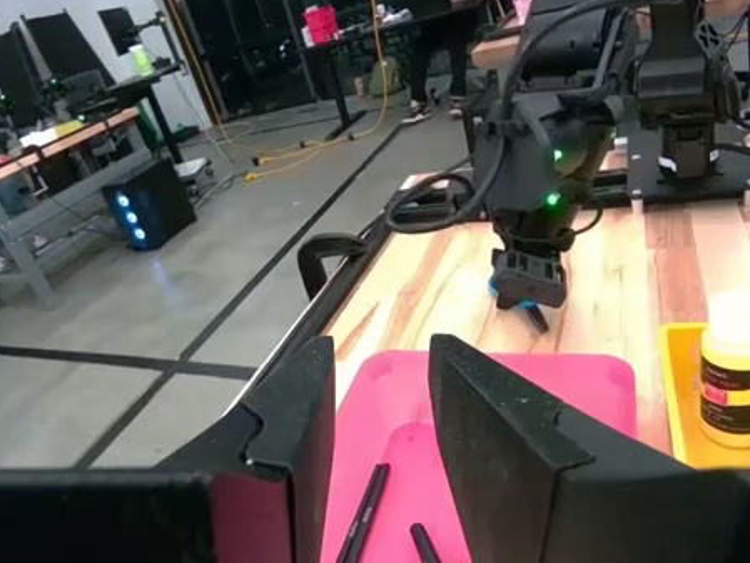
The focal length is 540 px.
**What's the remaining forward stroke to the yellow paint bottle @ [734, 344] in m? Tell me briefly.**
Close to 0.177 metres.

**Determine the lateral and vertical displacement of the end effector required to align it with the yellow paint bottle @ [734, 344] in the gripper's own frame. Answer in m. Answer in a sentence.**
It's 0.215 metres to the right and 0.091 metres down in the gripper's frame.

